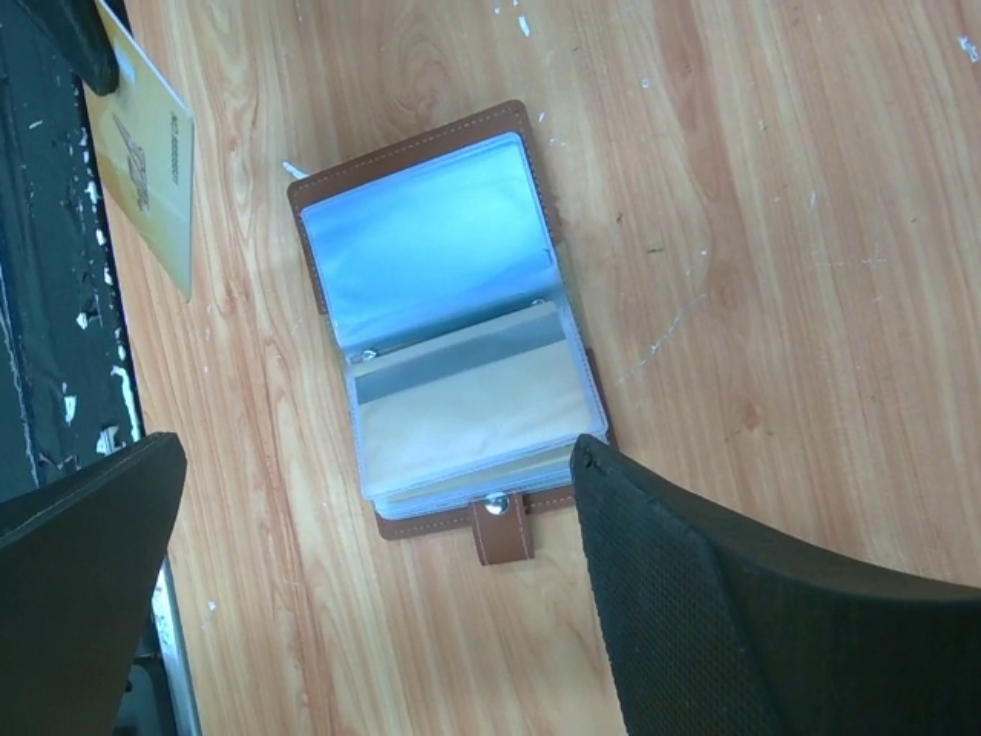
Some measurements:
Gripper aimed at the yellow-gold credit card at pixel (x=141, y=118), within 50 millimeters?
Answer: no
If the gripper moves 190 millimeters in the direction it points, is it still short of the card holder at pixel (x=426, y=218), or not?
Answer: no
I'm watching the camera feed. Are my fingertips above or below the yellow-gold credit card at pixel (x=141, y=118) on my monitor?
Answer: In the picture, the fingertips are below the yellow-gold credit card at pixel (x=141, y=118).
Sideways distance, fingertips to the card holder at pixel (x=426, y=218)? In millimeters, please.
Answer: Looks like 18 millimeters right.
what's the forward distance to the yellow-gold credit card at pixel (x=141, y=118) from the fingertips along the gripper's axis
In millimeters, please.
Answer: 72 millimeters more.
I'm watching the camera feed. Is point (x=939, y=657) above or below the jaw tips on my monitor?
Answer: Point (x=939, y=657) appears below the jaw tips in the 2D image.
